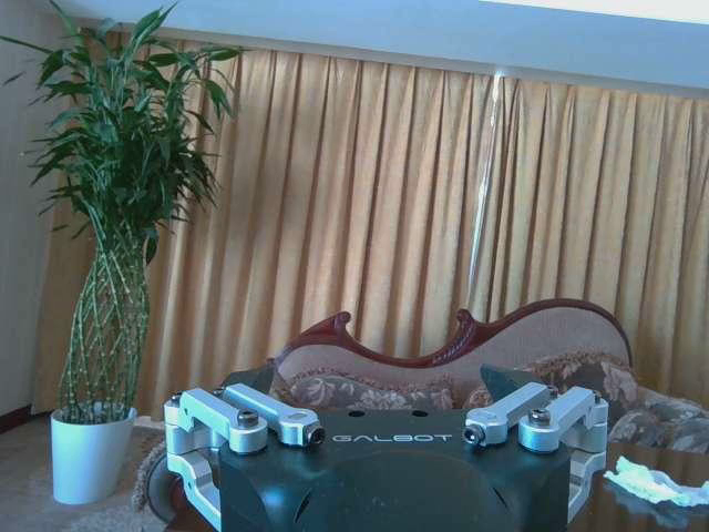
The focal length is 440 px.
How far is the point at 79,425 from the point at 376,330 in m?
1.521

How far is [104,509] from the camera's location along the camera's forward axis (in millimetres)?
1795

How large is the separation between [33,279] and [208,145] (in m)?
1.263

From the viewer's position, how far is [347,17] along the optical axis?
2060 millimetres

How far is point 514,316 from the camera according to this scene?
2066 millimetres

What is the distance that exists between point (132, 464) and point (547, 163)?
2.823 m

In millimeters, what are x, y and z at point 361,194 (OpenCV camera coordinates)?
(36, -457, 2604)

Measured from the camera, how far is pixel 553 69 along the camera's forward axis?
236.5cm

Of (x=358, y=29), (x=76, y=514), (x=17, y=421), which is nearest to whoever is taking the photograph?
(x=76, y=514)

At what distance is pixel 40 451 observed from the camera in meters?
2.201

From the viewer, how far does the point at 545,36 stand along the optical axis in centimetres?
201.5

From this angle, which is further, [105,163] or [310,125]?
[310,125]

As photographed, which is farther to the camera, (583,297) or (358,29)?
(583,297)

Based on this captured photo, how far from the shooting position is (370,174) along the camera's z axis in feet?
8.532

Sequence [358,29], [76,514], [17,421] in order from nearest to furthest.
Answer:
1. [76,514]
2. [358,29]
3. [17,421]

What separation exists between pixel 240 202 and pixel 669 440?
2299 mm

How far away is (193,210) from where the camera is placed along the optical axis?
2613 millimetres

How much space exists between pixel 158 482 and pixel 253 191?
180.9 centimetres

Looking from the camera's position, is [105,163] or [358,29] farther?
[358,29]

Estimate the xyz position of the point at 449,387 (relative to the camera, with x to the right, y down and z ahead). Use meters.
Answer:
(0.397, 0.494, 1.853)

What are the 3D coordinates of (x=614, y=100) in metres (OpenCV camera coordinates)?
(1.575, -1.041, 2.635)

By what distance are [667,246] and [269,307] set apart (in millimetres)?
2436

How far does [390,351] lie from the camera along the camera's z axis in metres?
2.581
